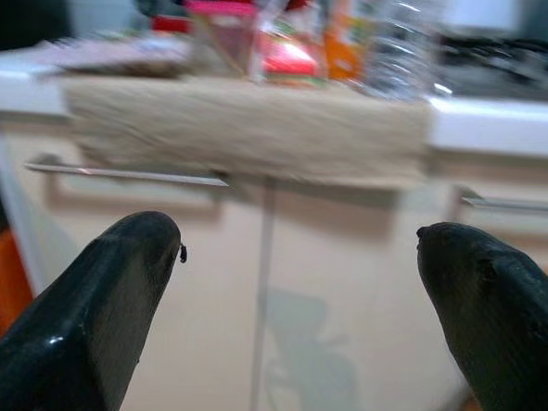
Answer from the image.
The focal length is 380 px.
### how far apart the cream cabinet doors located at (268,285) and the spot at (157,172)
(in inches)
About 7.3 inches apart.

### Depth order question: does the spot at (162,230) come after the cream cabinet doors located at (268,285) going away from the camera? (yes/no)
No

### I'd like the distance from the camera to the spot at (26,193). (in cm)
41.9 centimetres from the camera.

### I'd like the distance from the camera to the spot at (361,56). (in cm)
Depth: 36.8 centimetres.

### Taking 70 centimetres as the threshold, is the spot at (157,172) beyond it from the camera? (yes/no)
No

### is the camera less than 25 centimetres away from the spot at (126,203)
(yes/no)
No

